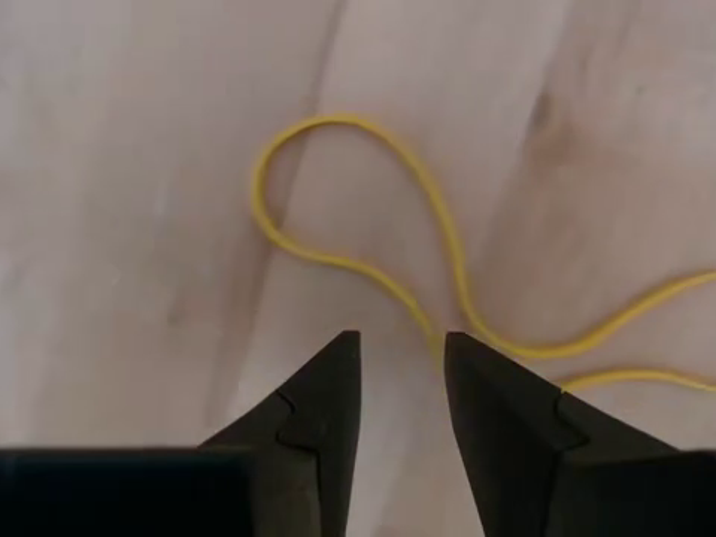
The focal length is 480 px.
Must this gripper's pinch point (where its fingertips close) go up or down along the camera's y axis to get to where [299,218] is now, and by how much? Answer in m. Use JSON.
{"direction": "up", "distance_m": 0.031}

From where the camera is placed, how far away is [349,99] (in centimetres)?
10.2

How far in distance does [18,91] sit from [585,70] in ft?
0.388

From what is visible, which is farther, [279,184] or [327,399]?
[279,184]

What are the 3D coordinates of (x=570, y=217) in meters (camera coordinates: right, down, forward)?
(0.048, -0.012, 0.108)

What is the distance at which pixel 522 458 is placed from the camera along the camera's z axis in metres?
0.066

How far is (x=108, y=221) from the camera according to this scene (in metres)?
0.105

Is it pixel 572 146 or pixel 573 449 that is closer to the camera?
pixel 573 449

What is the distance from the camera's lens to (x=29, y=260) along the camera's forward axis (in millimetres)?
106

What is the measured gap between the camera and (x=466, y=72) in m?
0.101

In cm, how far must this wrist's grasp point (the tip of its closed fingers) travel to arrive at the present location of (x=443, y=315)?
1.3

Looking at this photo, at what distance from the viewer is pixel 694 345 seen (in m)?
0.116

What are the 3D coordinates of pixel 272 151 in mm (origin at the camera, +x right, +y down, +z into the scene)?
(-18, -25, 103)

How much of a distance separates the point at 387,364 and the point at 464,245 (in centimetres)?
3.3

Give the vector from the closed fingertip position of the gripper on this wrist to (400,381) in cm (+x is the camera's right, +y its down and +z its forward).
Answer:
(-0.1, 0.7, 0.6)

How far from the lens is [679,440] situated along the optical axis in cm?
12.1

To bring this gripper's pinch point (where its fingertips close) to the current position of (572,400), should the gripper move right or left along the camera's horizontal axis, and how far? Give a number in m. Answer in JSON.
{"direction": "right", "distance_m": 0.021}

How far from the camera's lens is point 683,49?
10.2 centimetres

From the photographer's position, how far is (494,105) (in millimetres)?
103

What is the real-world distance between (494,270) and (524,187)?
20mm

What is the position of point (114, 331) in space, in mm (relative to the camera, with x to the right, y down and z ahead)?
(-56, 14, 110)

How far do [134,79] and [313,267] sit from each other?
0.176 feet

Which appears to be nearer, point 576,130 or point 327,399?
point 327,399

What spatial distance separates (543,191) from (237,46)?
72 mm
